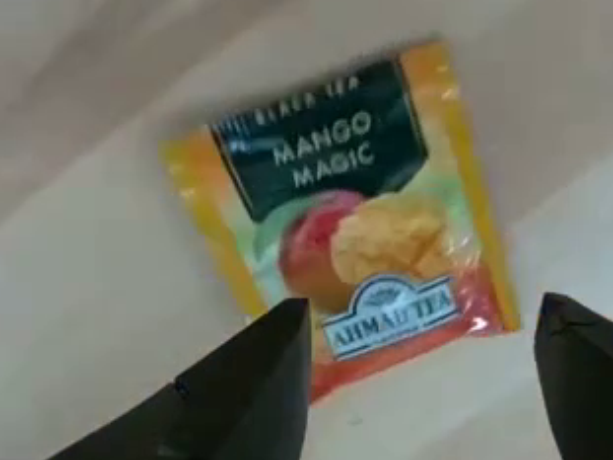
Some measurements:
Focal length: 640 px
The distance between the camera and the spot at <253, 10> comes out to 5.3 inches.
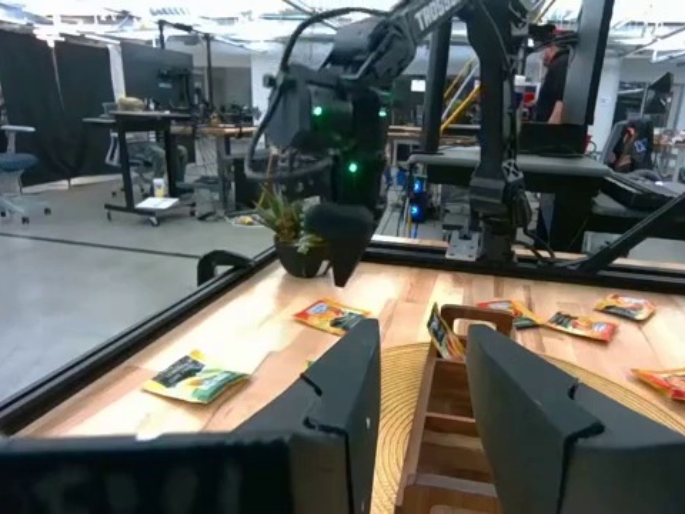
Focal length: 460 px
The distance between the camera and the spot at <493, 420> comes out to 3.3 inches.
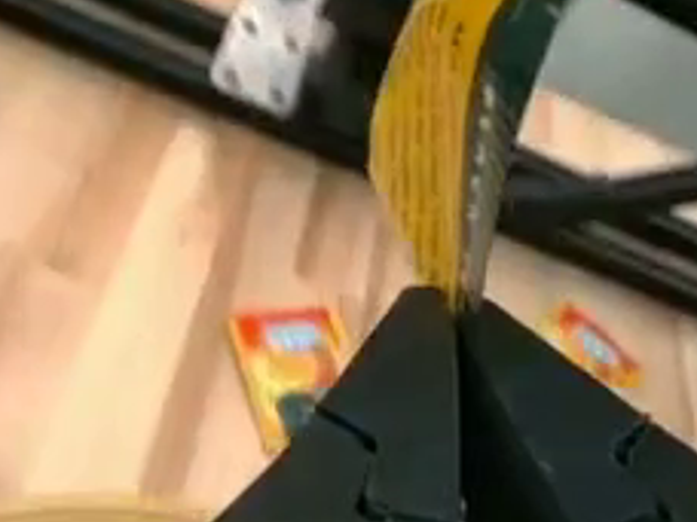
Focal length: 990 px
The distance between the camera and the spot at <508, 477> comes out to 3.1 inches.
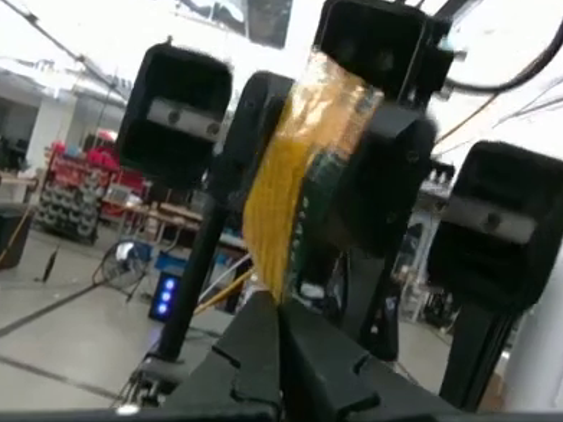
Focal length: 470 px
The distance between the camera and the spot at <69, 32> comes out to 191.9 inches.
